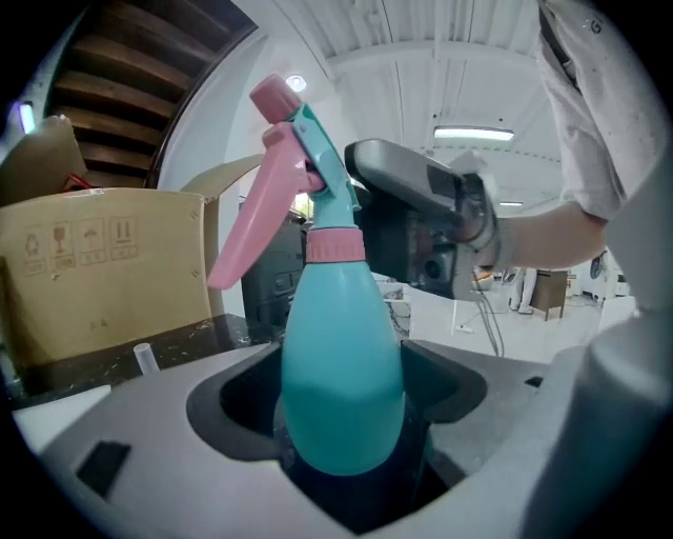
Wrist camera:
Input: is the spot at pixel (242, 137) more distant from the lens than the spot at pixel (449, 199)
Format: JSON
Output: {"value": true}
Input: Quick sanity check: the spray bottle at (342, 370) more than 10 centimeters out from the camera? Format: JSON
Output: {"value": false}
Input: Which of the spot at pixel (399, 232) or the spot at pixel (427, 162) is the shorter distance from the camera? Format: JSON
Output: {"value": "spot at pixel (427, 162)"}
Input: Checking: how far is the spot at pixel (237, 305) from my camera right now, in cm? Format: JSON
Output: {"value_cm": 58.8}
Input: Quick one: depth of the spot at pixel (264, 256), in cm? Format: JSON
Output: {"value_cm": 84.1}
Input: Tell me the distance from the viewpoint to the spot at pixel (394, 141). In cm, please. Format: JSON
Output: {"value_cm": 218.4}
Input: What distance is there between the spot at pixel (394, 141) and the spray bottle at (342, 370), in cm? Format: JSON
Output: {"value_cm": 317.3}
